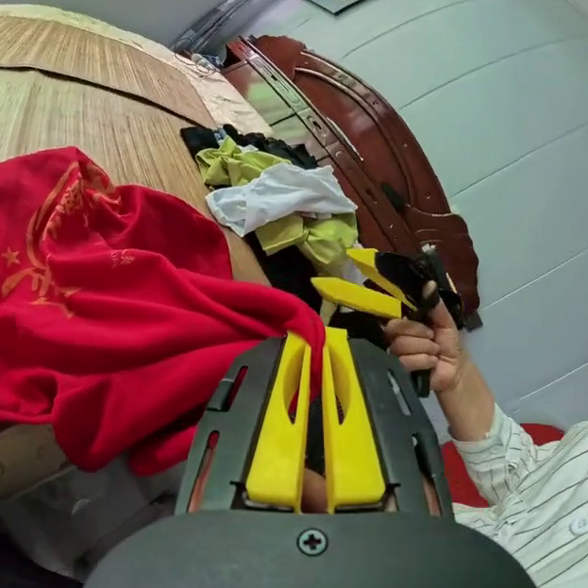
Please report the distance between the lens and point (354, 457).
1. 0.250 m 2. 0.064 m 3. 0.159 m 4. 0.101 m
2
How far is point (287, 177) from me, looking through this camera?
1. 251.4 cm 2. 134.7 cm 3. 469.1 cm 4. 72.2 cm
4
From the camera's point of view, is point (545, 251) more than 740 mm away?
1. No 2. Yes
2
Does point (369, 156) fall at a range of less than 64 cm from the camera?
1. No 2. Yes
1
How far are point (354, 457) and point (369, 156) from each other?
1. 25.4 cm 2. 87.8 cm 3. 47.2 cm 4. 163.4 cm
4
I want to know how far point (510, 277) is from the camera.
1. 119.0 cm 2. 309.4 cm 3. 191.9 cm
1
